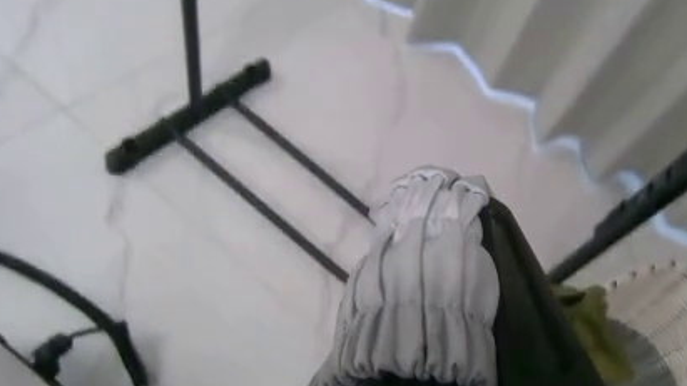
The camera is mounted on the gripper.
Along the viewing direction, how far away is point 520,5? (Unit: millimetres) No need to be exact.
Maybe 1180 mm.

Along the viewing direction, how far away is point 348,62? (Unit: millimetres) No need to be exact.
Maybe 1321 mm.

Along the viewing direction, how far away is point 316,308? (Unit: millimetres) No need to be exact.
Maybe 983 mm.

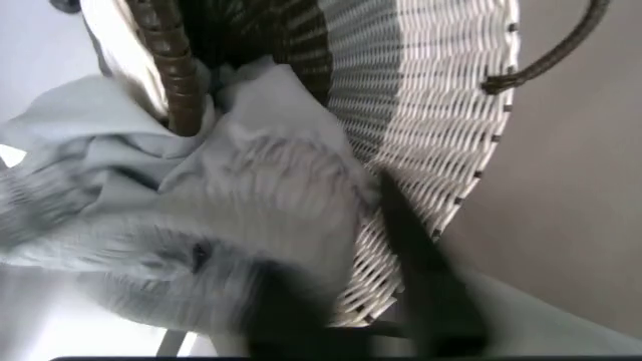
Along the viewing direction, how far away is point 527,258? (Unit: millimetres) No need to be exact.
Maybe 701 mm.

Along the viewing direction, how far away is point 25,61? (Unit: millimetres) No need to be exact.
Maybe 437 mm.

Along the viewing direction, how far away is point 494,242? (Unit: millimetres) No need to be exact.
Maybe 757 mm.

